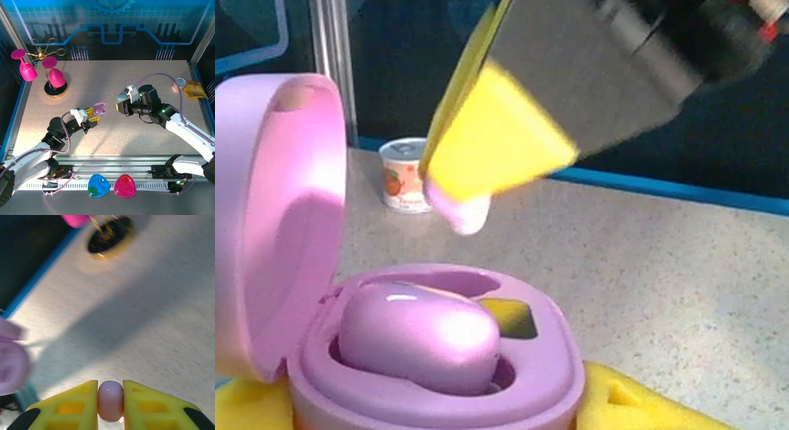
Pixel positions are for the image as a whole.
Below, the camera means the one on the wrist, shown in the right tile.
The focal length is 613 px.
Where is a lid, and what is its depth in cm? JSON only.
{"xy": [262, 223], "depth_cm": 8.8}
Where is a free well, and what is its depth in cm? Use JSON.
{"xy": [470, 281], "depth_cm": 10.4}
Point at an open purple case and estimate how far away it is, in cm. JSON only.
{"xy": [430, 412], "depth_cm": 6.5}
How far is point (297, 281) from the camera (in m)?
0.095
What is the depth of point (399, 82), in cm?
90.1
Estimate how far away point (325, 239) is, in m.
0.107
